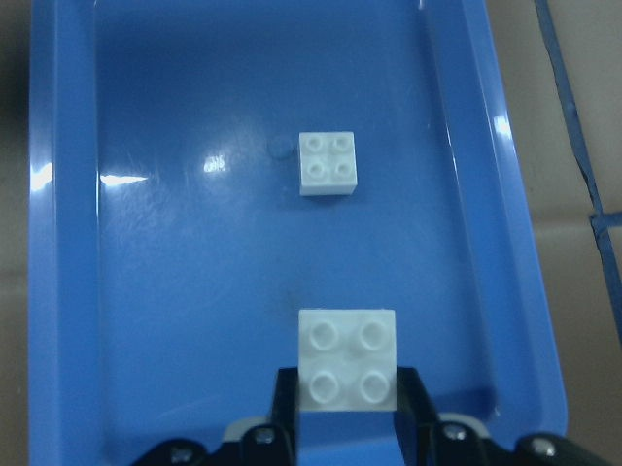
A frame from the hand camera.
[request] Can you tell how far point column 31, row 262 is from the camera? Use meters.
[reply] 0.219
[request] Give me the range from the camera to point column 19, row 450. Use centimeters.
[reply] 23.3
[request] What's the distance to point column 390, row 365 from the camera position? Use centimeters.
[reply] 14.5
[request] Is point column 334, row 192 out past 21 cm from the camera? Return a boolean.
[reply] True
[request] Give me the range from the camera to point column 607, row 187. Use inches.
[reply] 11.5
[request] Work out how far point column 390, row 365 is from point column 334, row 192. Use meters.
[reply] 0.138
